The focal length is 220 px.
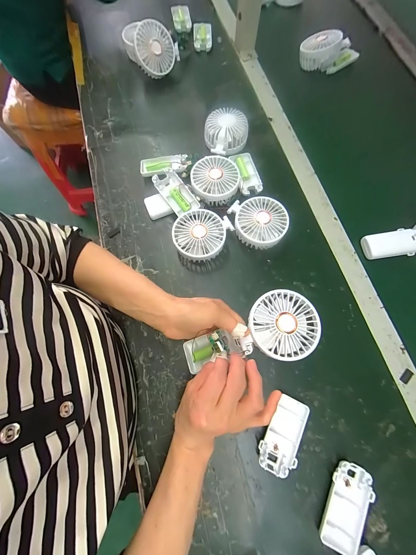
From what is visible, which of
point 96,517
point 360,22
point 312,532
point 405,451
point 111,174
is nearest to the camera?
point 96,517

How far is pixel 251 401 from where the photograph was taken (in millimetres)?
223

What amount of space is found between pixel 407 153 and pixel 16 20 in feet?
3.745

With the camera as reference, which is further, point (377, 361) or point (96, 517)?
point (377, 361)

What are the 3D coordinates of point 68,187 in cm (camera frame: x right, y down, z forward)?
(-68.5, -44.1, 106.7)

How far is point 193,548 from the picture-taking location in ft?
0.904

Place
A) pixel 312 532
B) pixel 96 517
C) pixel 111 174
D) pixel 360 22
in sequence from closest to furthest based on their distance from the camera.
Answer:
pixel 96 517, pixel 312 532, pixel 111 174, pixel 360 22

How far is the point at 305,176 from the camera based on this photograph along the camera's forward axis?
1.441ft

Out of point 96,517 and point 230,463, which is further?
point 230,463

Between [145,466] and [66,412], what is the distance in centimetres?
18.8

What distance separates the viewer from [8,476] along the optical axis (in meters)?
0.145

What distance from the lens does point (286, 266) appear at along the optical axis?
38.1 cm

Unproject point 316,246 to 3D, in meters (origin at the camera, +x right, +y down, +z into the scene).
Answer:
(0.194, -0.055, 0.391)

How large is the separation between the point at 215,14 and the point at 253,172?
56.1 centimetres

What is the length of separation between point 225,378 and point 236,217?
0.249 metres

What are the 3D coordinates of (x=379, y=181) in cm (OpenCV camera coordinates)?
(57.2, -32.2, 72.8)

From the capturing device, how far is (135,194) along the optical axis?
1.398 feet

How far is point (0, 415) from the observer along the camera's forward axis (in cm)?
15.4

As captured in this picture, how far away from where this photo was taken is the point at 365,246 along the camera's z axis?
0.402 metres

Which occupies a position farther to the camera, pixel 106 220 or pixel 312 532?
pixel 106 220

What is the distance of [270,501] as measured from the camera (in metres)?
0.292

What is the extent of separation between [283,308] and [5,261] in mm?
290

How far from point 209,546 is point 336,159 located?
974 mm
